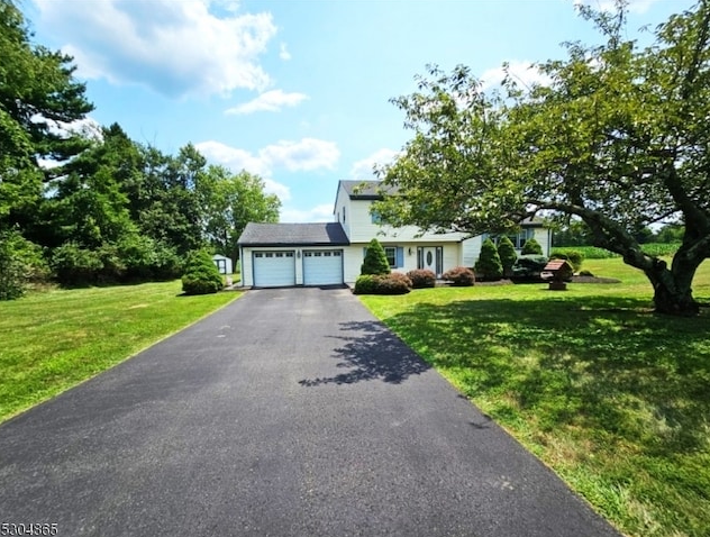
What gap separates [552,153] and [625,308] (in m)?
6.42

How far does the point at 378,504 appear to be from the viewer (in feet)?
7.99

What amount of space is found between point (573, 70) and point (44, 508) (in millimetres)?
10961

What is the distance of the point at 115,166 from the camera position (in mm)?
27696

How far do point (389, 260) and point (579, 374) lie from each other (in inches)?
624

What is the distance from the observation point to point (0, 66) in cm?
1084

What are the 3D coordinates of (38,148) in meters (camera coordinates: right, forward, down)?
(-20.35, 21.50, -7.71)

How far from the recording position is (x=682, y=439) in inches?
124

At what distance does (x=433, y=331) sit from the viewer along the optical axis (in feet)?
25.8

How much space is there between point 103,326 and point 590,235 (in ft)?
46.0

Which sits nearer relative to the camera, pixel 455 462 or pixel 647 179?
pixel 455 462

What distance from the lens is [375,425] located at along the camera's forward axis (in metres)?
3.63

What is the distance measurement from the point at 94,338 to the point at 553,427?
9047 mm

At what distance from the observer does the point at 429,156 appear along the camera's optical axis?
28.9ft

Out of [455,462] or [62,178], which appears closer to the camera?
[455,462]

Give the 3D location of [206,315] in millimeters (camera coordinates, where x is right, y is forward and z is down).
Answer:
(-4818, 10821, 1504)

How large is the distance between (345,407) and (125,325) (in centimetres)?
789

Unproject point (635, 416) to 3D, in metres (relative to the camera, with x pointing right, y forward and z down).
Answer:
(3.07, 3.64, 1.61)

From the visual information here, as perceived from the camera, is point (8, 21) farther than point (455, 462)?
Yes

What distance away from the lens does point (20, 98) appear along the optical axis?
1967cm

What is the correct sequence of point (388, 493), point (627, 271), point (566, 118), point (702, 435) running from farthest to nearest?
point (627, 271) → point (566, 118) → point (702, 435) → point (388, 493)

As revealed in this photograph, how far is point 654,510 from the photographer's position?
2.27 metres

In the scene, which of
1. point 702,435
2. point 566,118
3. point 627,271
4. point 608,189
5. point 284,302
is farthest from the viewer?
point 627,271
